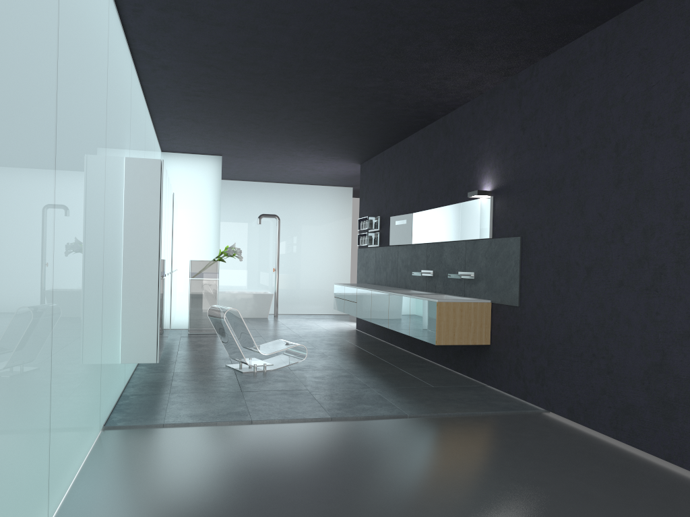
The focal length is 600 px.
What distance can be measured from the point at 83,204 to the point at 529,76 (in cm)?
502

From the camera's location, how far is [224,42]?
20.6 ft

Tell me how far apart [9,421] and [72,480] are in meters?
1.62

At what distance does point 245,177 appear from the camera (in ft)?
53.3

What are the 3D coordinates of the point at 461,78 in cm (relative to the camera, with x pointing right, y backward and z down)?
(142, -726, -235)

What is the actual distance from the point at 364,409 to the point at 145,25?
4.42m

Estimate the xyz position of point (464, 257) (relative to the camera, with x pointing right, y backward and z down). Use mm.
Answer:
(1651, -8248, -194)

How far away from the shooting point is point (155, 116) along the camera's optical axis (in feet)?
31.6

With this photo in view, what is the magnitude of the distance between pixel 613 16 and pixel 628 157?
133cm

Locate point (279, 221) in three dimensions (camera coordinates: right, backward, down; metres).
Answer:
(-1.80, -16.36, -1.38)

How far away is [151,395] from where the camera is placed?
652 centimetres

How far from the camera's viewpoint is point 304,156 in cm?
1284

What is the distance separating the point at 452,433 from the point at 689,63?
11.7 feet

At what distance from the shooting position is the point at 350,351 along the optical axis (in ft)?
33.5

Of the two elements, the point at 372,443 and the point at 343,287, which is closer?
the point at 372,443

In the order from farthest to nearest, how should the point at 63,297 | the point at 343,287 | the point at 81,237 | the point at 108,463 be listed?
1. the point at 343,287
2. the point at 108,463
3. the point at 81,237
4. the point at 63,297

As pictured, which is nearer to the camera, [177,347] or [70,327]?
[70,327]

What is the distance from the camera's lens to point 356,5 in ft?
17.4

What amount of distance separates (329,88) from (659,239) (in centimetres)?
459

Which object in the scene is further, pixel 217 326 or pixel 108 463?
pixel 217 326

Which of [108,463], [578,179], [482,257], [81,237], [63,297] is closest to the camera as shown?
[63,297]

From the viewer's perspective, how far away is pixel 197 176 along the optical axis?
1283 centimetres

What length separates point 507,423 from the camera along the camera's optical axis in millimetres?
5800
